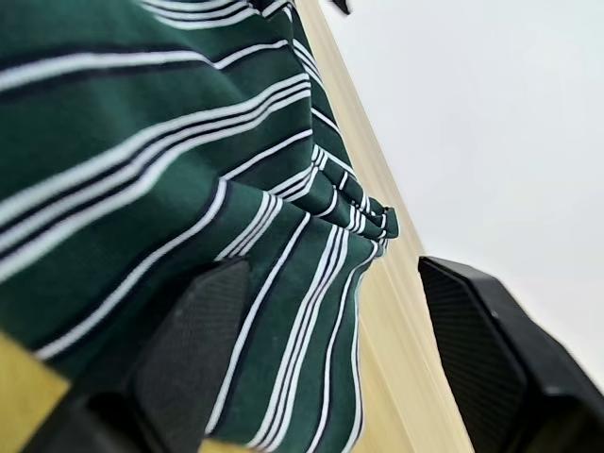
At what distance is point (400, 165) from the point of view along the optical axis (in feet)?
1.916

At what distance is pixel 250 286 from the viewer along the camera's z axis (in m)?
0.101

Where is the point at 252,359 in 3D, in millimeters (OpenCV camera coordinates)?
(-18, 40, 97)

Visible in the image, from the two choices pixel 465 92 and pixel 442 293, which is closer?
pixel 442 293

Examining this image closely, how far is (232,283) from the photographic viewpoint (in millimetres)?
81

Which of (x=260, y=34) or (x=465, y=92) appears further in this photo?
(x=465, y=92)

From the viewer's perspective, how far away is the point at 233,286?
81mm

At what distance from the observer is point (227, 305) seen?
0.262ft

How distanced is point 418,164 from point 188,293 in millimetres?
585

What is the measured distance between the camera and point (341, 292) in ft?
0.488

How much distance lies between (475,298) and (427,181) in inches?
21.88

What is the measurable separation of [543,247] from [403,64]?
1.377 ft

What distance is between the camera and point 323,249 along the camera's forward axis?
0.137m

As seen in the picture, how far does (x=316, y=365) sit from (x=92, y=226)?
99mm

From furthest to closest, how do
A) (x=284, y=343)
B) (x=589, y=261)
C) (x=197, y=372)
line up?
(x=589, y=261) > (x=284, y=343) > (x=197, y=372)

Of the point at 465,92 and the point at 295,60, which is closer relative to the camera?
the point at 295,60

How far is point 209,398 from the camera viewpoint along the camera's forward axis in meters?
0.072

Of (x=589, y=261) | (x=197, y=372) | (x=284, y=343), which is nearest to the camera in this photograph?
(x=197, y=372)

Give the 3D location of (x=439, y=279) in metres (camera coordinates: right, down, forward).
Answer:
(0.038, 0.011, 0.082)

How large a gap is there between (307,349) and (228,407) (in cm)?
3.9

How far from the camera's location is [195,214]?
89 millimetres

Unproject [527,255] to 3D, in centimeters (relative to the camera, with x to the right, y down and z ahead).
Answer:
(39.9, 2.3, 51.6)

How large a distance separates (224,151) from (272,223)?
0.034m
